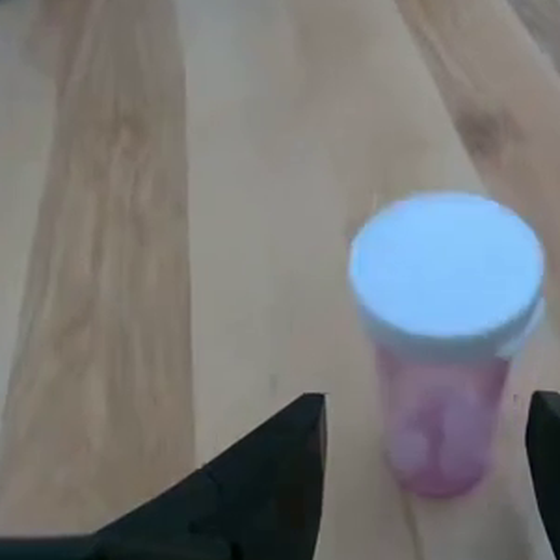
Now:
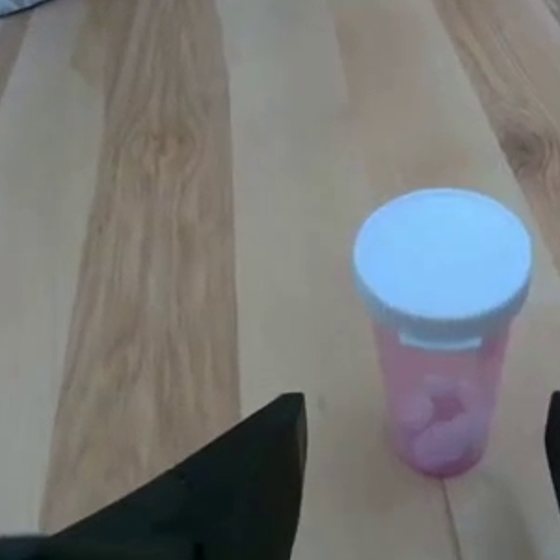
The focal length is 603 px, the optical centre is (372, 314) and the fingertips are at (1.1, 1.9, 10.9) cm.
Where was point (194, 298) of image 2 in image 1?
[147, 283]
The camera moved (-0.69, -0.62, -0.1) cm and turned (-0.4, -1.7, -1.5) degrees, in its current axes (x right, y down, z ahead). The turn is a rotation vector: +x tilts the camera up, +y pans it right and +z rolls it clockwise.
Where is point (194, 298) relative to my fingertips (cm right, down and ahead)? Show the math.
Match in image 1: (147, 283)
Lens distortion: small
With the camera's turn undone = (147, 283) rotated by (0.4, 1.7, 1.5) degrees = (168, 274)
Disparity in x = 168 - 194 = -26 px
Pixels from centre = 168 - 372 = -204 px
Depth = (focal length * move right - pixels from centre * move ahead) / disparity = (603 * (-0.69) - (-204) * (-0.1)) / (-26) = (-416.07 - 20.4) / (-26) = -436.47 / (-26) = 16.8 cm
Right of the camera = (x - centre x) * depth / focal length = (194 - 372) * 16.8 / 603 = -5.0 cm
Down from the camera = (y - centre y) * depth / focal length = (298 - 314) * 16.8 / 603 = -0.4 cm
Offset = (right, down, depth) - fingertips = (-5.0, -0.4, 16.8) - (1.1, 1.9, 10.9) = (-6.1, -2.3, 5.9) cm
Would closing now pinch that exact spot? no
